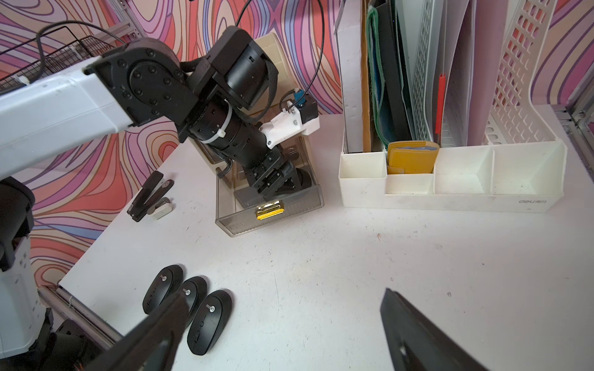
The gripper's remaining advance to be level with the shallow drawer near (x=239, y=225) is 26 centimeters.
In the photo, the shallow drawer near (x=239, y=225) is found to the left of the gripper.
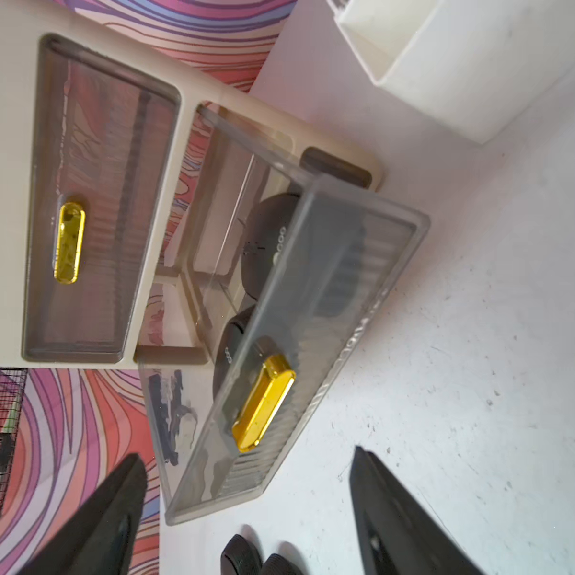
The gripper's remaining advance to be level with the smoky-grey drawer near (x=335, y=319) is 6 centimeters.
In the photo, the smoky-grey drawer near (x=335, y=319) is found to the right of the gripper.
